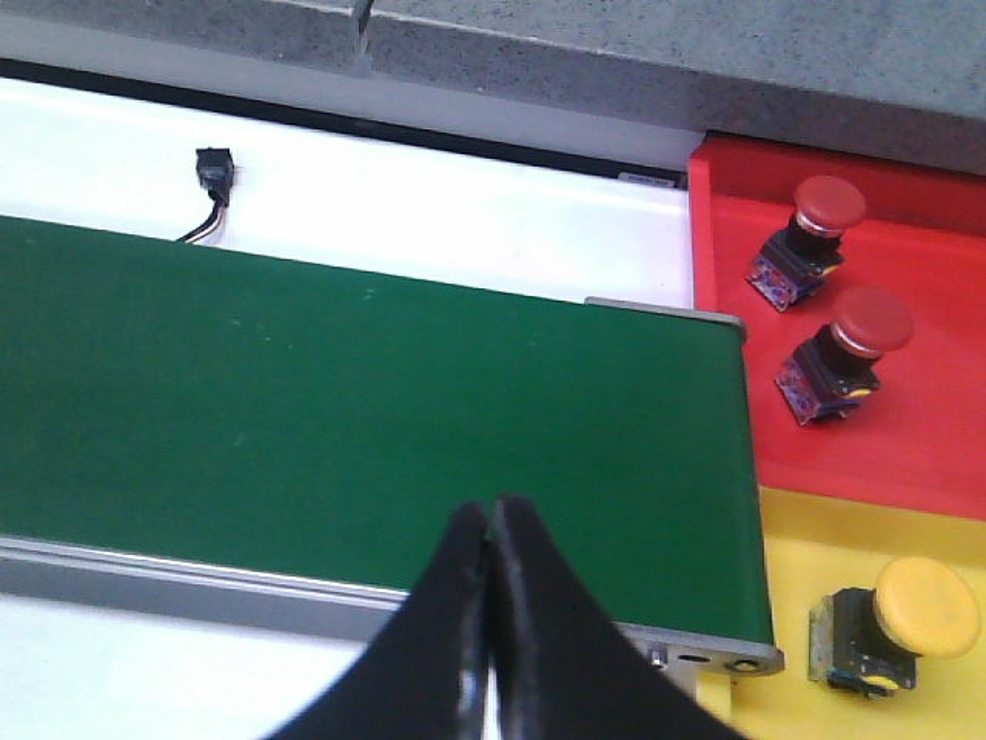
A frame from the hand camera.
If a printer prints this photo starting from its top edge, which of the red button at pixel column 829, row 201 or the yellow button at pixel column 926, row 609 gets printed first?
the red button
If depth keying removed only the more distant of the red button at pixel column 829, row 201 and the yellow button at pixel column 926, row 609, would the yellow button at pixel column 926, row 609 stay in the picture?
yes
Suppose the arm on whichever side of the frame is closer handles the red tray at pixel column 909, row 450. Is that the left-side arm?
no
For a person standing where the camera is and facing the same way, which hand, right or left, is farther from the red tray at pixel column 909, row 450?
left
If I flick the red button at pixel column 829, row 201 sideways toward whichever left-or-right border of the image is farthest, does it go right or left?
left
